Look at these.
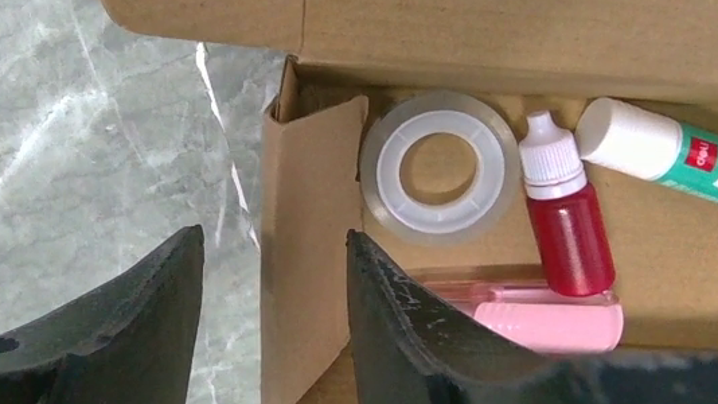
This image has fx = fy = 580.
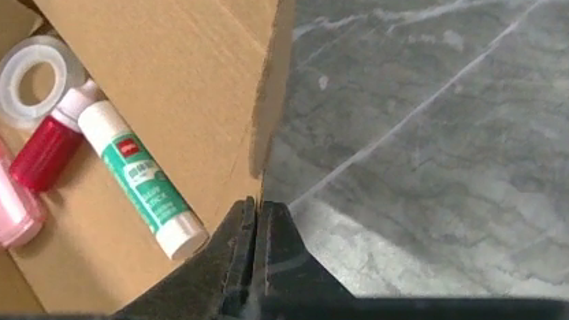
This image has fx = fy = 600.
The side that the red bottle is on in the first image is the right.
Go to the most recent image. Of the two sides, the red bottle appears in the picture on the left.
